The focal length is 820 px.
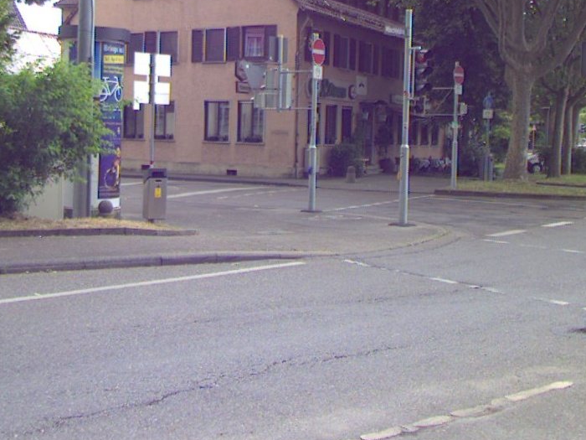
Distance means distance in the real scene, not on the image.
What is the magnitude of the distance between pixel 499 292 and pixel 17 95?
272 inches

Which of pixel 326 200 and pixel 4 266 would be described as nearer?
pixel 4 266

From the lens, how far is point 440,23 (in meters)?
38.8

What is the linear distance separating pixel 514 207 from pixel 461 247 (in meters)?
9.01

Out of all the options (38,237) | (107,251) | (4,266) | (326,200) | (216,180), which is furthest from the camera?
(216,180)

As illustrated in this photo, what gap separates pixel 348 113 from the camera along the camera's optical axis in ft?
123

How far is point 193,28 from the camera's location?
112 feet

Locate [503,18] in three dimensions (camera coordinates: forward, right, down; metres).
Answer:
(29.42, 7.35, -6.81)

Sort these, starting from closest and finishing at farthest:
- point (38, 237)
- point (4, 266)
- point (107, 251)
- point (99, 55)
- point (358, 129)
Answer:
point (4, 266), point (107, 251), point (38, 237), point (99, 55), point (358, 129)

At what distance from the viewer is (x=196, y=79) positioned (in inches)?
1344

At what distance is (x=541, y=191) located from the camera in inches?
1051

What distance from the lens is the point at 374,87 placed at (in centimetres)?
3988

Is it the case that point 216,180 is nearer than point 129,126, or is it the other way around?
point 216,180

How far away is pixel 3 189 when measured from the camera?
1131cm

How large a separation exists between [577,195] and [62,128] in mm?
17994

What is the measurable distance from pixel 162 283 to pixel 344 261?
9.48ft

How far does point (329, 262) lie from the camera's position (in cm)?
1055

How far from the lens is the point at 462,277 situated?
9.81 metres

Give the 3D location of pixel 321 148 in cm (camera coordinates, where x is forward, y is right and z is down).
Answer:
(3512, 118, -291)

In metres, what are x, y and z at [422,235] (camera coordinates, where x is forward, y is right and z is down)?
(13.48, 2.03, 0.23)

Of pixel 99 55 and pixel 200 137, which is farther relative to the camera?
pixel 200 137

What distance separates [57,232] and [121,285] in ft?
9.26

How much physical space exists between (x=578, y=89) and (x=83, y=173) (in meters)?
46.1
